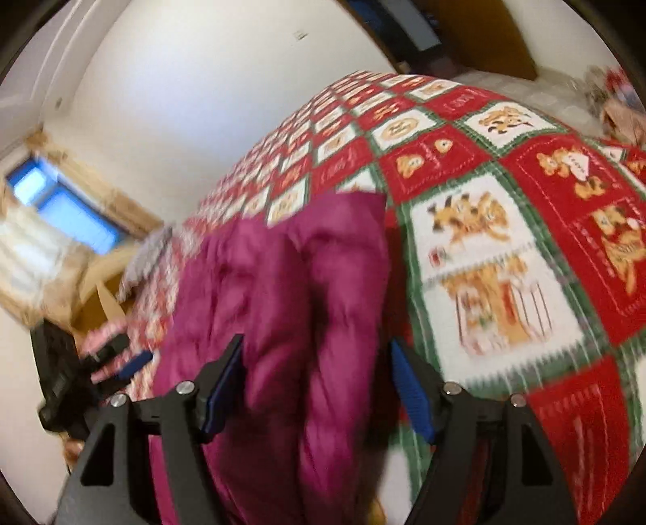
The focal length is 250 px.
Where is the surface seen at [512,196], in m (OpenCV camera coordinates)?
(0.117, -0.047, 0.108)

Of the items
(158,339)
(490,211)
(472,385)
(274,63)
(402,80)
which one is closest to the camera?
(472,385)

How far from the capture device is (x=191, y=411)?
0.214 feet

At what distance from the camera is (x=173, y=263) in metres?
0.798

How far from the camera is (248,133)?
1704 millimetres

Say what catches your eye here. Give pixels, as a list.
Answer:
- window [61, 206]

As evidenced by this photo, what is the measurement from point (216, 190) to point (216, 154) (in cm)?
105.7

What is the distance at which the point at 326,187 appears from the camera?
27.4cm

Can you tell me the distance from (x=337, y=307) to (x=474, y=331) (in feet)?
0.210

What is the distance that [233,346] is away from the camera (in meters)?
0.098

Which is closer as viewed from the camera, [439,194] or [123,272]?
[439,194]

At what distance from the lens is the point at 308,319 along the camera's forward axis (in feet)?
0.358

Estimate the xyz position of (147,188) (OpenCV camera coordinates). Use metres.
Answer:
(-1.594, -0.813, 1.835)

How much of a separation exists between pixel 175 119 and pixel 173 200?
0.781 m

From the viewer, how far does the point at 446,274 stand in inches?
4.66

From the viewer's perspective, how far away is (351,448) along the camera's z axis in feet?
0.250

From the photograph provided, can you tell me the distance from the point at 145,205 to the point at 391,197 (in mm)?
2366

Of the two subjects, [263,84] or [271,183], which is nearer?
[271,183]
